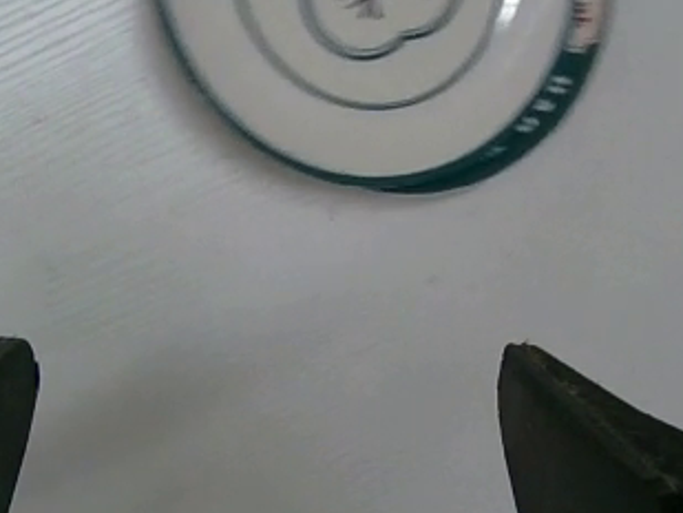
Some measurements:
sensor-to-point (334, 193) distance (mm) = 372
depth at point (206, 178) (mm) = 357
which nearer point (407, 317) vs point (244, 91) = point (244, 91)
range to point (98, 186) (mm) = 345
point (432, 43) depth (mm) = 362
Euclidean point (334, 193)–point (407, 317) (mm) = 64
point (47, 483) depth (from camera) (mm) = 347
